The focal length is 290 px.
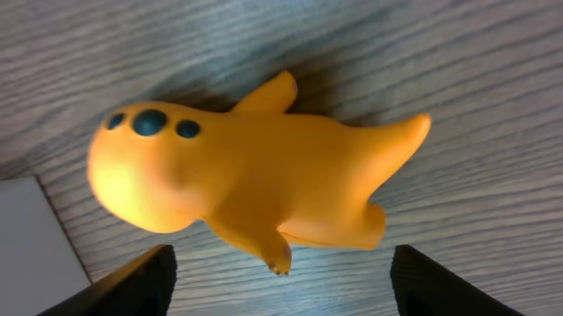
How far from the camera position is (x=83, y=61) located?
157 mm

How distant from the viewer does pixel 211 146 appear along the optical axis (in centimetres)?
11.5

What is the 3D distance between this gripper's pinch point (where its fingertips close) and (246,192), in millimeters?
29

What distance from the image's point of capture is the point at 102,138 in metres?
0.115

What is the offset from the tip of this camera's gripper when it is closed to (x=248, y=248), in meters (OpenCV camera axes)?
(-0.011, -0.002, 0.008)

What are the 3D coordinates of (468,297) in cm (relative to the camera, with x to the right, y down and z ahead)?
(4.0, 3.0, 6.0)

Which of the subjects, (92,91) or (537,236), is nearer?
(92,91)

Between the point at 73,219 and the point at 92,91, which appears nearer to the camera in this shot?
the point at 92,91

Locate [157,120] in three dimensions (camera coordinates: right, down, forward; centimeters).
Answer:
(-4.8, -1.4, 11.3)

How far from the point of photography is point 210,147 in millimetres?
115

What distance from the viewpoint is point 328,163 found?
11.7cm

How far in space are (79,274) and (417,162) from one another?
253 mm

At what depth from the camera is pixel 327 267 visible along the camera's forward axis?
0.669ft

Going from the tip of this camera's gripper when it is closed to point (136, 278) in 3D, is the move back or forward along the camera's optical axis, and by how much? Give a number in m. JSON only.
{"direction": "back", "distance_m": 0.021}

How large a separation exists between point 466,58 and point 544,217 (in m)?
0.122

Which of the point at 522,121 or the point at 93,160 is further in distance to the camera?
the point at 522,121

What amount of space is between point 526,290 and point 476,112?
0.149 meters

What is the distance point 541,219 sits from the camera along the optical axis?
0.185 meters

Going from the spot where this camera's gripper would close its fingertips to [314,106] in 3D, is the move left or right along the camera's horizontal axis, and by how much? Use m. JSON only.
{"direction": "right", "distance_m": 0.020}

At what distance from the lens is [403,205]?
0.604ft

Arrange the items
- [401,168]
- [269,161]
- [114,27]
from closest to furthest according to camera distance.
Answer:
[269,161]
[114,27]
[401,168]

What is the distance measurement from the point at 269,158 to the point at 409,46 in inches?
3.89

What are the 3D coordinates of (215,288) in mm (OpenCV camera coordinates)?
(-48, 99, 214)

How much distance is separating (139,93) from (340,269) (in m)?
0.176

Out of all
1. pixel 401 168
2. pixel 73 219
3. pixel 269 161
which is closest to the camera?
pixel 269 161

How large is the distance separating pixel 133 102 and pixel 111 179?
66mm

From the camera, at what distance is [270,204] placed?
111mm
